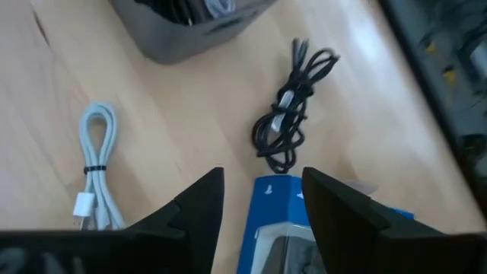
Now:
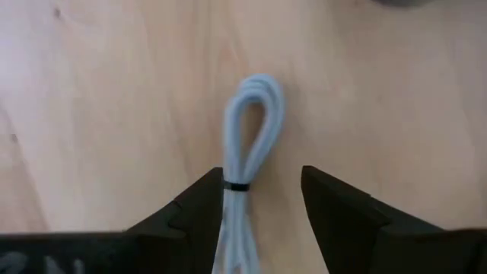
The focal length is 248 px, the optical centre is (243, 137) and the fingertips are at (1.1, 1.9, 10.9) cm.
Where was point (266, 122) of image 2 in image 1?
[107, 130]
